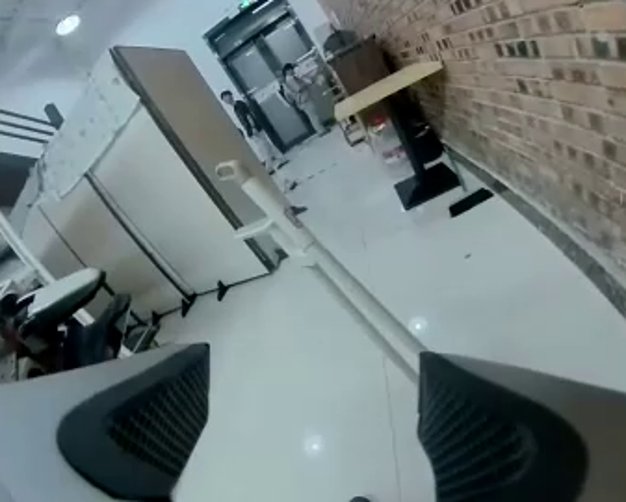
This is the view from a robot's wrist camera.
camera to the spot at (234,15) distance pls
Somewhere near 453.1cm.
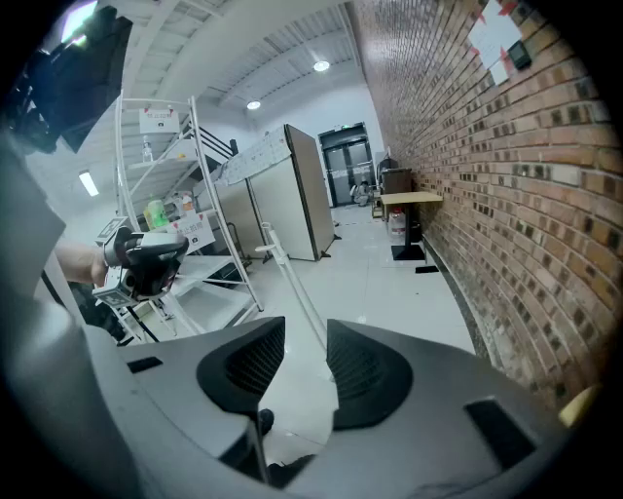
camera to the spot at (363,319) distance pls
Somewhere near 102.5cm.
